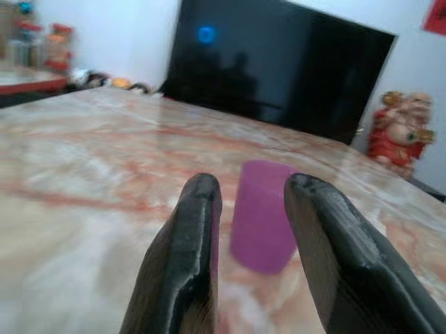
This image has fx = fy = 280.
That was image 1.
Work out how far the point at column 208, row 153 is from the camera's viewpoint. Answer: About 50.0cm.
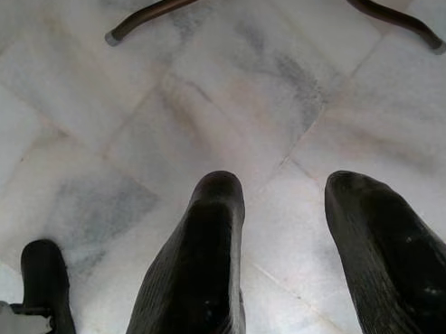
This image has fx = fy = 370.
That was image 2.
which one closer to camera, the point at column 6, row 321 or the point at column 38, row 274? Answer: The point at column 6, row 321.
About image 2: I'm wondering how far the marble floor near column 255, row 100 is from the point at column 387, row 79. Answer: About 25.3cm.
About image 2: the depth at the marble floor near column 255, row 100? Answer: About 68.0cm.
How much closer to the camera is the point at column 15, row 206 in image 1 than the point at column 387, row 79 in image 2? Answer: 43.2cm.
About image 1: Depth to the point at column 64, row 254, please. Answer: About 19.9cm.
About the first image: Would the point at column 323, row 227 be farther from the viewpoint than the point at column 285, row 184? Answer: No.
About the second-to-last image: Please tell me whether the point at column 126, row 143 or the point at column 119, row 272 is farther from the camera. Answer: The point at column 126, row 143.
